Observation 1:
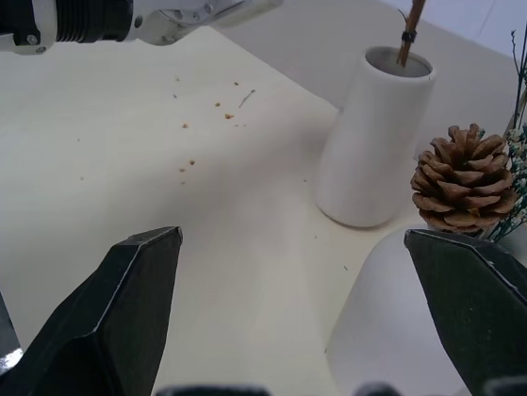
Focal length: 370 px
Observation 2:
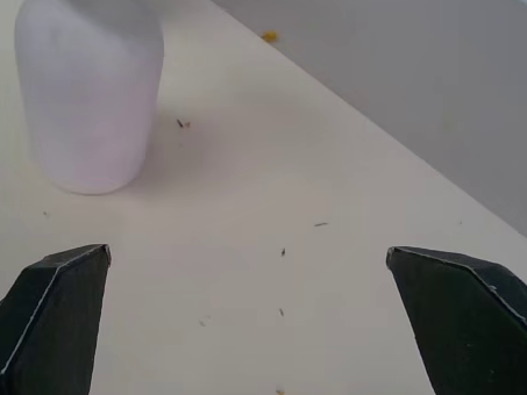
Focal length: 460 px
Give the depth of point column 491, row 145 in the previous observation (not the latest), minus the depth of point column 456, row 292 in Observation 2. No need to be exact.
64 millimeters
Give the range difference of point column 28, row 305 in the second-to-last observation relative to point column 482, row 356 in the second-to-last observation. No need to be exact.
Around 188 millimeters
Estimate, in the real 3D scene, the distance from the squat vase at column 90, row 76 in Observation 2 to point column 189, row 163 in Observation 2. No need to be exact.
Around 134 millimeters
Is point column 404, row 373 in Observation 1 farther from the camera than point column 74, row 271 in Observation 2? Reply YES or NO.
YES
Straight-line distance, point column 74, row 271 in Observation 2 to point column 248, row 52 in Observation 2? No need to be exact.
Around 414 millimeters
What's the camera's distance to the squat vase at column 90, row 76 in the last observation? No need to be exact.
Around 220 millimeters
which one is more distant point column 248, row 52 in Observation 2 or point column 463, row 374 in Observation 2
Point column 248, row 52 in Observation 2
